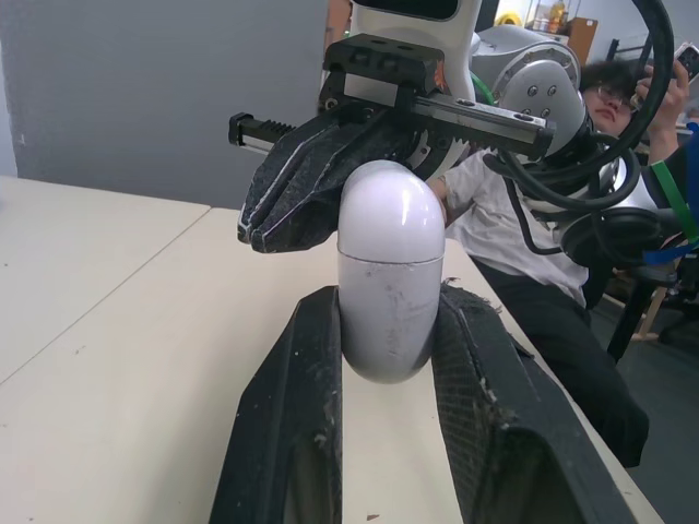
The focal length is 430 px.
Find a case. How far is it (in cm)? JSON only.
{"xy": [391, 273], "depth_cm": 7.8}
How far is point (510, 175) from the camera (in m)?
0.217
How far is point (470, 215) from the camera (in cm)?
102.2
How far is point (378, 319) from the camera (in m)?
0.080
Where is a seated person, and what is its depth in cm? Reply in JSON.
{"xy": [486, 224], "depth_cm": 100.6}
